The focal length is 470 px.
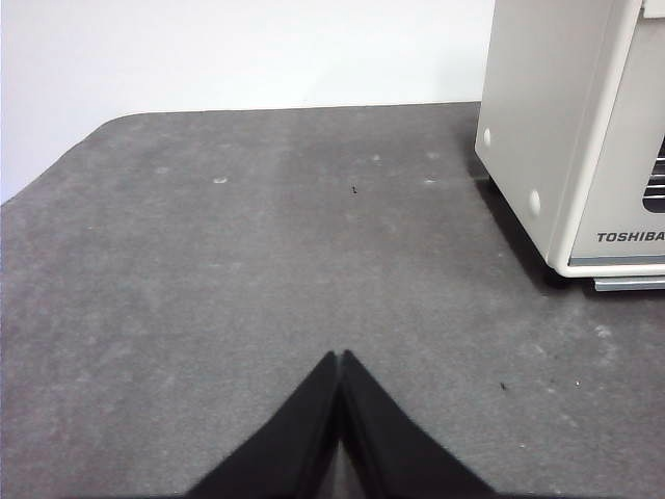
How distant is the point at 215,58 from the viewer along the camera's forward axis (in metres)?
0.671

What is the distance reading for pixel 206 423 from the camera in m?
0.250

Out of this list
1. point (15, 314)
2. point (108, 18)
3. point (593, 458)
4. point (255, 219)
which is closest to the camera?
point (593, 458)

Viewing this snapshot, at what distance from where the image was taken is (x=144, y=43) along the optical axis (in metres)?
0.657

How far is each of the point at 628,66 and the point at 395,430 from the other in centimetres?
23.4

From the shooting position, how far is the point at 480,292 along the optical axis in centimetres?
33.3

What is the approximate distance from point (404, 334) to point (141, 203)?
0.303 m

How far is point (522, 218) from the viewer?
1.144 ft

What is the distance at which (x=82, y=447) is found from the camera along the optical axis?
0.787 feet

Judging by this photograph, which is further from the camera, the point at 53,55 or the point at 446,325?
the point at 53,55

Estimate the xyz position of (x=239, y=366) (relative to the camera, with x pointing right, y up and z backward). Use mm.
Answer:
(-60, -69, -282)

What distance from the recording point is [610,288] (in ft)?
1.007

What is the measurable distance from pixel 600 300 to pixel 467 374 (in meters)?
0.121

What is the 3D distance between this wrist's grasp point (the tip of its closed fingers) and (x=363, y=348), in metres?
0.171

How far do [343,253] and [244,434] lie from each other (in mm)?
173

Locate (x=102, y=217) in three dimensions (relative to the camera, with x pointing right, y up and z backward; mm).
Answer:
(-222, 30, -441)

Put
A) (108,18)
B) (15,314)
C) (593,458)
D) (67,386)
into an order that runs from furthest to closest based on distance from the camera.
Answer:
(108,18)
(15,314)
(67,386)
(593,458)

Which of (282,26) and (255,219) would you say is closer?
(255,219)

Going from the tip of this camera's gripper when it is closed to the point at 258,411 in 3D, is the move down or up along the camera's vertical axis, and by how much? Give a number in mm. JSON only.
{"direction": "down", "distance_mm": 57}

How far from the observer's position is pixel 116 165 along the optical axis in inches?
21.46

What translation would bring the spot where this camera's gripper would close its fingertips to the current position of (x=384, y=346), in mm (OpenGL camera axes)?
(27, -30, -169)

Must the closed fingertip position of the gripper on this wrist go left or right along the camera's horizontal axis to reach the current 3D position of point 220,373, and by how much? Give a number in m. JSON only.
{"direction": "left", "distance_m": 0.071}

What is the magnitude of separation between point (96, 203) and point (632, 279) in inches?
18.21

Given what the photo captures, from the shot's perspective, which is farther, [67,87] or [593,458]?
[67,87]

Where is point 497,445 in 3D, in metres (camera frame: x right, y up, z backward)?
(0.077, -0.096, -0.234)

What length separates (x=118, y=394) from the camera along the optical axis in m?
0.268

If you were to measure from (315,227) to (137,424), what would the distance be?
218 mm
